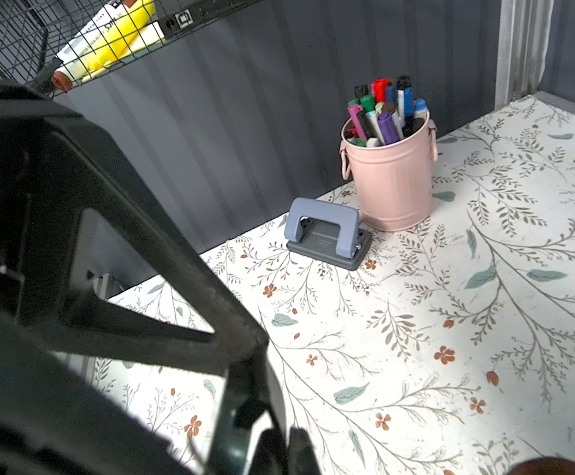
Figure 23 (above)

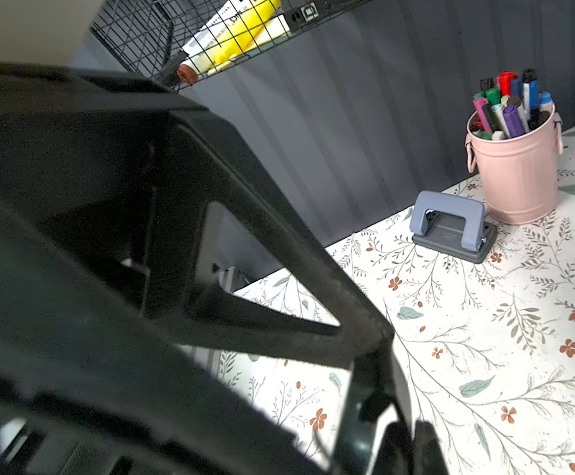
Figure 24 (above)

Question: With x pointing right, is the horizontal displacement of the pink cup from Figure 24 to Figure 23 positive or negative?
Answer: negative

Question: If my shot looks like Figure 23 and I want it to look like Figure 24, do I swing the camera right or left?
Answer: left

